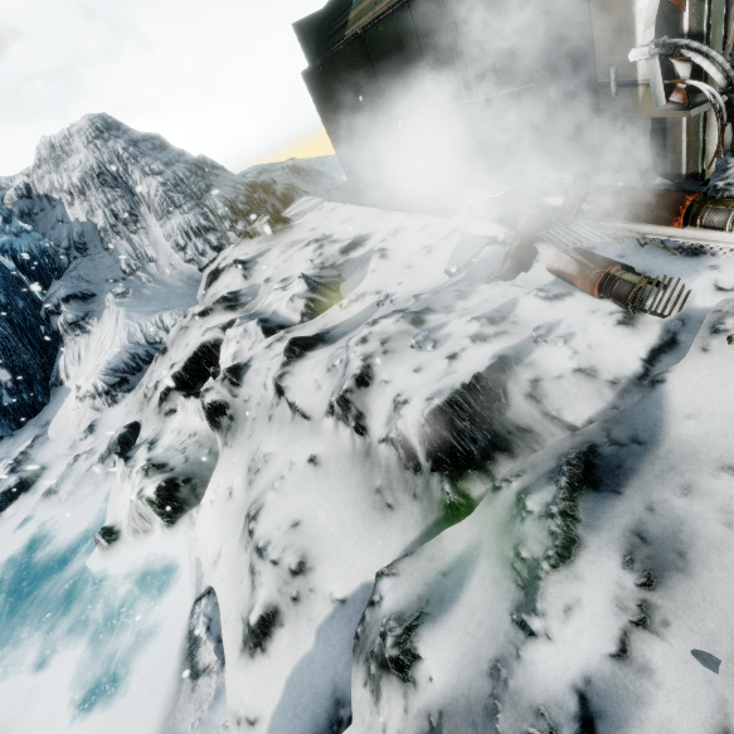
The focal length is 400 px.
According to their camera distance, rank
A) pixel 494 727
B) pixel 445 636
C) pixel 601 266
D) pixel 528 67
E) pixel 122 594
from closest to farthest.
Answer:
pixel 494 727 < pixel 445 636 < pixel 601 266 < pixel 528 67 < pixel 122 594

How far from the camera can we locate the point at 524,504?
2507 millimetres

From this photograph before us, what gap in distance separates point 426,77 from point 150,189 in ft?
31.9

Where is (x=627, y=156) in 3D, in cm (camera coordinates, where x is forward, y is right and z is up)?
(399, 265, 214)

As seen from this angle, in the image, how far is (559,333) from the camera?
11.0 ft

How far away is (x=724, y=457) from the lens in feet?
7.67

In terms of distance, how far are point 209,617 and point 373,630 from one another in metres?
1.92

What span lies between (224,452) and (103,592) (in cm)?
224

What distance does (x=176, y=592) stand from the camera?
461cm

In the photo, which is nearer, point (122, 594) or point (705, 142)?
point (705, 142)

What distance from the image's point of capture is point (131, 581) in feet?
16.8

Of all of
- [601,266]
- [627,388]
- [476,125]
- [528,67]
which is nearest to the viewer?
[627,388]

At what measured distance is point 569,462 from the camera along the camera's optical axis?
8.05ft

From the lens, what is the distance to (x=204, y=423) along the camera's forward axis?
5.68 m

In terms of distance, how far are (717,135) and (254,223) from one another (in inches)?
382

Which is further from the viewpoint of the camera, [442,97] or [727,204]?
[442,97]

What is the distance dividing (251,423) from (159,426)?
2.66 metres

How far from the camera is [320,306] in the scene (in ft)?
19.9

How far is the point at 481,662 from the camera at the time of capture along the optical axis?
2132mm

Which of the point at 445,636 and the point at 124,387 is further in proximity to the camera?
the point at 124,387

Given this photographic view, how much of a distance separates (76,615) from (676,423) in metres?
6.67

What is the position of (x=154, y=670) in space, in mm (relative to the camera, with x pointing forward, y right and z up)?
(4041, -2066, -2946)

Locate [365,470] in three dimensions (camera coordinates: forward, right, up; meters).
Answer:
(3.50, -0.01, -0.89)
